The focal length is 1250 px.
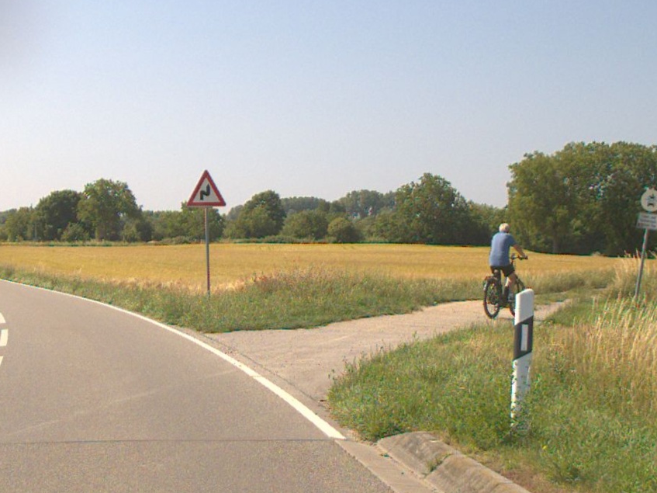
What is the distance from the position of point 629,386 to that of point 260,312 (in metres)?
11.4

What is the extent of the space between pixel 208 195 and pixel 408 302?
4828 millimetres

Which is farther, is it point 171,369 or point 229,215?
point 229,215

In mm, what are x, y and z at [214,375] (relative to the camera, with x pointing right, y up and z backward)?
(-1303, -1399, -14254)

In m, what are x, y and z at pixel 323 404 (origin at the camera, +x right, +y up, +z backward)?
(-0.05, -1.40, -11.79)

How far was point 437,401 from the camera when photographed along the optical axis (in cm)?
1033

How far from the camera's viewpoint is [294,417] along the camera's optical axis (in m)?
10.9

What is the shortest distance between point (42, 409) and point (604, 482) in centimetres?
587

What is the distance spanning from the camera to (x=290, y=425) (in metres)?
10.4

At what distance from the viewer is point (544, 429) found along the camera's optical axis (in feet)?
29.3

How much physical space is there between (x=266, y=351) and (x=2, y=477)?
920 cm

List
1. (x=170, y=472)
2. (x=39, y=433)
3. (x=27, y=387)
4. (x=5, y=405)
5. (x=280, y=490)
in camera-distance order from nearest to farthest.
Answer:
(x=280, y=490), (x=170, y=472), (x=39, y=433), (x=5, y=405), (x=27, y=387)

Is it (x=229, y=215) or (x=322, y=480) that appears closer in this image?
(x=322, y=480)

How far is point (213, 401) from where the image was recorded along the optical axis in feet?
38.8

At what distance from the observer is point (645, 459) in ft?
26.6

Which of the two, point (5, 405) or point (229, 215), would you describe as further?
point (229, 215)

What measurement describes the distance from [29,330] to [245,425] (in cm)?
1251

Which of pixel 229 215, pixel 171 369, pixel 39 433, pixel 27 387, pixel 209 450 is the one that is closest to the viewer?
pixel 209 450

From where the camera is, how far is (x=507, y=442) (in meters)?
8.54

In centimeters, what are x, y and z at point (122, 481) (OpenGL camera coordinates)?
(-134, -145, -803)

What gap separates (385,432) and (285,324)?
35.8ft

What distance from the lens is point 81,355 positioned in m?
16.8

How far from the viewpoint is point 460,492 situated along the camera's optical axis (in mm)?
7698
